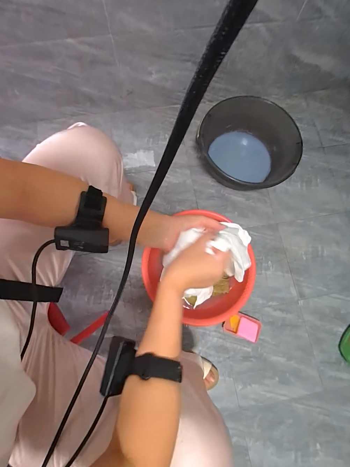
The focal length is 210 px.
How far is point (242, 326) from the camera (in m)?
0.764
